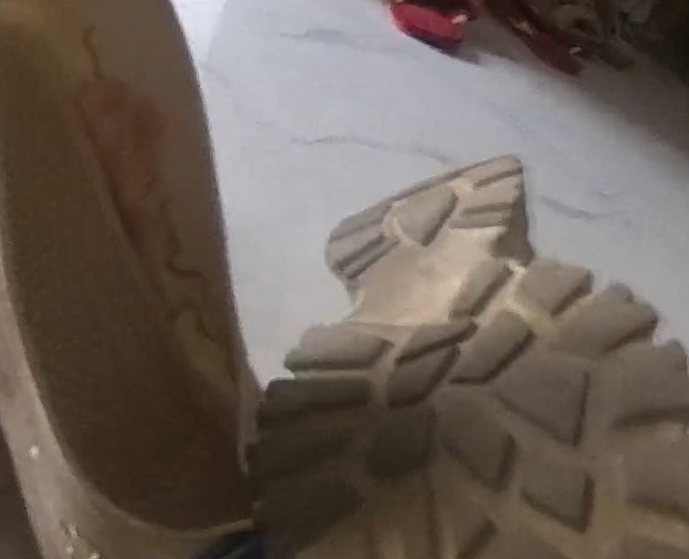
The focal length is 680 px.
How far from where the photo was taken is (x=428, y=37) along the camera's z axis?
0.756m

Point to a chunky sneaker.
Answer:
(491, 487)

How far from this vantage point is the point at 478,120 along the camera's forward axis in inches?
24.35

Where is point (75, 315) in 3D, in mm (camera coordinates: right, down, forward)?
(-63, 7, 148)

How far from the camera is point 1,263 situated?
5.28 inches

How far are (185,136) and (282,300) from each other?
0.171m

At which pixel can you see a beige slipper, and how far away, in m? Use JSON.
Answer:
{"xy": [92, 270], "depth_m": 0.151}

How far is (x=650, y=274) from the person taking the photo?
51.2 centimetres

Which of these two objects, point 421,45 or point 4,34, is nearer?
point 4,34

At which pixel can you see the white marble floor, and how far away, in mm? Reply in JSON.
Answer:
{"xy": [546, 125], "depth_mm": 688}

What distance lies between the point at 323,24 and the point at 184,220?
55.7 cm

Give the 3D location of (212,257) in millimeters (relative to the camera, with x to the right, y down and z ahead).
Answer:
(-35, -6, 178)

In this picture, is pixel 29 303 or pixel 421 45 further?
pixel 421 45

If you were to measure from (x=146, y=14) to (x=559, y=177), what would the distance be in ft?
1.663

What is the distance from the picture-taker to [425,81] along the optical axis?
645 millimetres

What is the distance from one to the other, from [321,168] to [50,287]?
312mm

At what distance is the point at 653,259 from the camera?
54.1cm

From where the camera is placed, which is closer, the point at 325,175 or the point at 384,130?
the point at 325,175

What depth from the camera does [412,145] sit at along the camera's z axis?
0.520m

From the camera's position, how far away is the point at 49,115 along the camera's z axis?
13.8 cm
